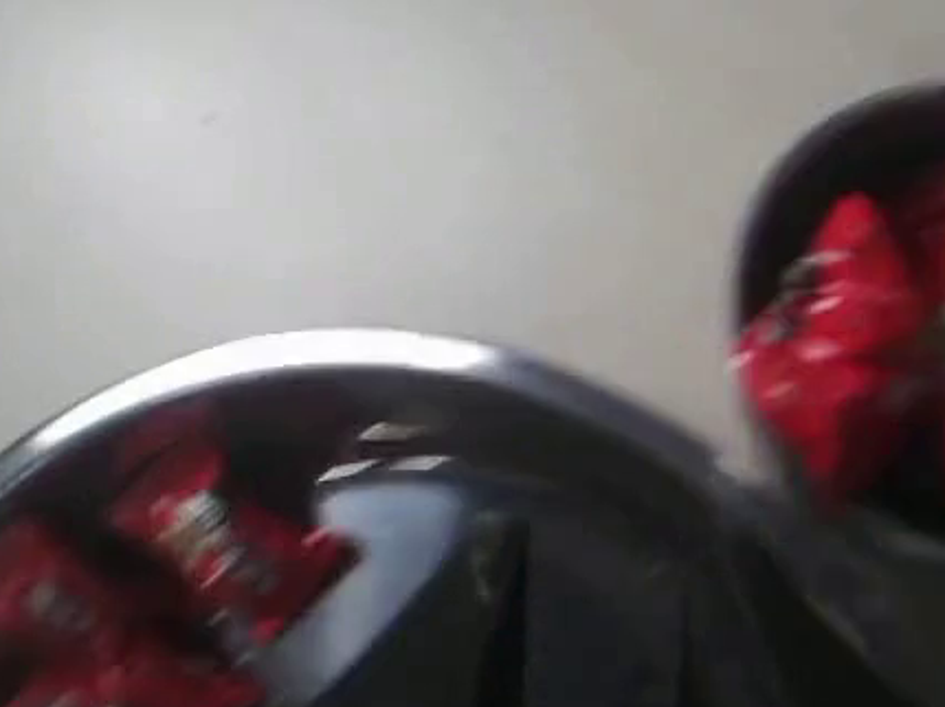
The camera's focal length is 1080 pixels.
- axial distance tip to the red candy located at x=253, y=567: 9.0 cm.
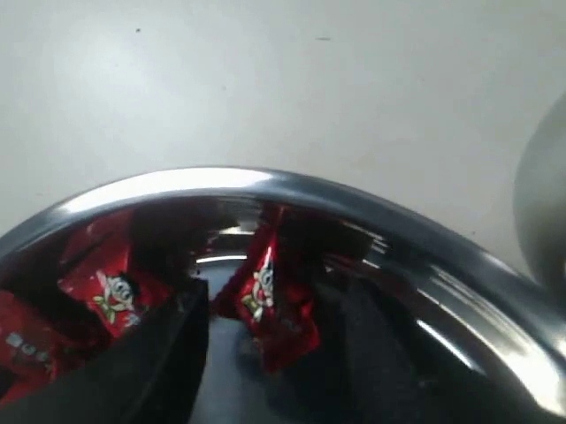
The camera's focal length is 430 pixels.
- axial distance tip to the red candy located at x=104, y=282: 2.2 cm.
